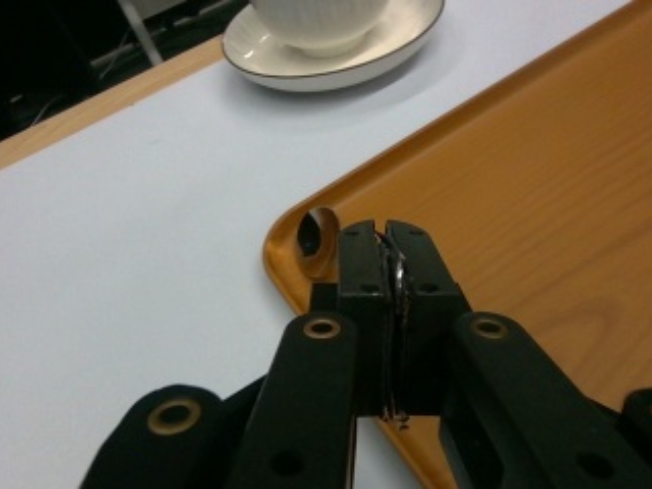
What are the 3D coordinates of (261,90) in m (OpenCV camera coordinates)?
(-0.053, -0.127, 0.367)

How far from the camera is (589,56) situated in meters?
0.300

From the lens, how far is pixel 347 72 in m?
0.302

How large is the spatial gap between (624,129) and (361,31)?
19.0 cm

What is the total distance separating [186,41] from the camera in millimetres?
1918

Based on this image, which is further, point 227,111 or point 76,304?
point 227,111

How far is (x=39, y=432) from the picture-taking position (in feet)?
0.709

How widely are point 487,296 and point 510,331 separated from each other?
14.0 cm

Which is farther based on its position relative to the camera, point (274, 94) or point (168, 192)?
point (274, 94)

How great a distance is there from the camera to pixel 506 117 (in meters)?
0.279

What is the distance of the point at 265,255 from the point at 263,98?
0.176m

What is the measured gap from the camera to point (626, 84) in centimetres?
27.5

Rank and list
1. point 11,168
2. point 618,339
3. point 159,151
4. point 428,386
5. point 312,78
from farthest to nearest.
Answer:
point 11,168 → point 159,151 → point 312,78 → point 618,339 → point 428,386

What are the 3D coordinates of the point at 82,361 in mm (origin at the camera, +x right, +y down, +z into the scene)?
(-129, 62, 237)

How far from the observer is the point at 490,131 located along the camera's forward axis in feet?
0.899

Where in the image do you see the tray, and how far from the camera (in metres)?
(567, 204), 0.228 metres

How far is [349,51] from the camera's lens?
35.7 centimetres

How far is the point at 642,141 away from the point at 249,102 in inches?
10.76
